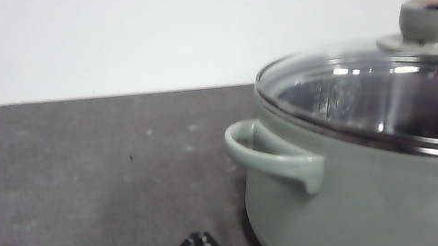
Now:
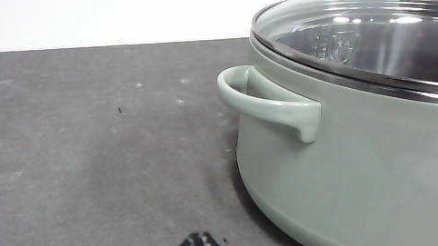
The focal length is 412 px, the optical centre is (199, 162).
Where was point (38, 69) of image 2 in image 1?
[53, 119]
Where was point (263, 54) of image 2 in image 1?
[267, 109]
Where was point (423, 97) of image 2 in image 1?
[422, 152]
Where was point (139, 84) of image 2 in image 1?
[150, 132]
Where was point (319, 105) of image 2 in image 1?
[322, 159]
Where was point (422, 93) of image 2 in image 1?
[421, 149]
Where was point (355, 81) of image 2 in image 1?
[356, 137]
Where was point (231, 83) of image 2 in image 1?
[238, 137]
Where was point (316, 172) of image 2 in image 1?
[323, 222]
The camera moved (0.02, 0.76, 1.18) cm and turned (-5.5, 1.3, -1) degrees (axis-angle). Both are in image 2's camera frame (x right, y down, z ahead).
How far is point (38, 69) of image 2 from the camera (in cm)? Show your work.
Match in image 1: (53, 119)
Lens distortion: small
Without the rotation = (53, 119) rotated by (5.5, -1.3, 1) degrees = (41, 75)
Disparity in y = 75 − 69 = 6 px, too small to triangulate
Depth by eye ≈ 64.6 cm
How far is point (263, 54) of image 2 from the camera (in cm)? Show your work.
Match in image 1: (267, 109)
Lens distortion: small
Without the rotation = (267, 109) rotated by (5.5, -1.3, 1) degrees = (260, 70)
Disparity in y = 70 − 54 = 16 px
Pixels from centre = 70 − 162 = -92 px
Depth = (focal length × move down − pixels from centre × move ahead) / disparity = (412 × 0.76 − (-92) × 1.18) / 16 = (313.12 − (-108.56)) / 16 = 421.68 / 16 = 26.4 cm
